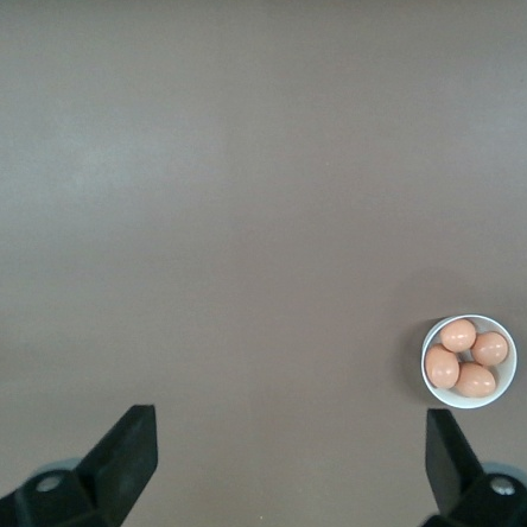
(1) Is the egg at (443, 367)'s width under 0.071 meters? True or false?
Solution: true
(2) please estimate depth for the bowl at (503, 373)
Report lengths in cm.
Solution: Roughly 57 centimeters from the viewpoint.
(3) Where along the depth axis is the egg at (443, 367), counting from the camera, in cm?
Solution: The camera is 56 centimeters from the egg at (443, 367).
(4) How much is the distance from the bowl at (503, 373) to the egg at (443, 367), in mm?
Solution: Around 80 millimeters.
